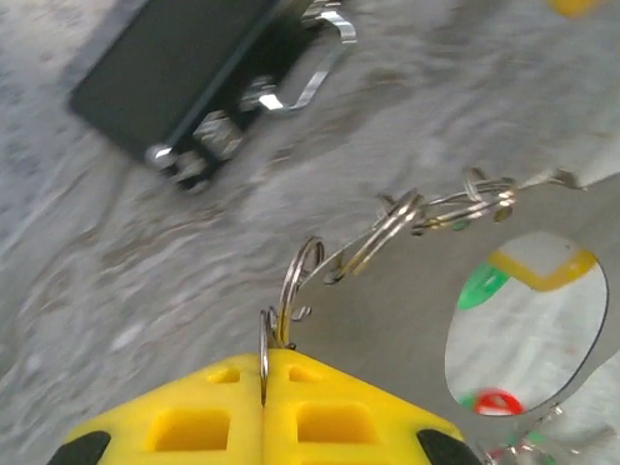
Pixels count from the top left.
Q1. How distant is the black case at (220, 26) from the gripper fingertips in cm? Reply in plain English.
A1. Looks like 38.5 cm.

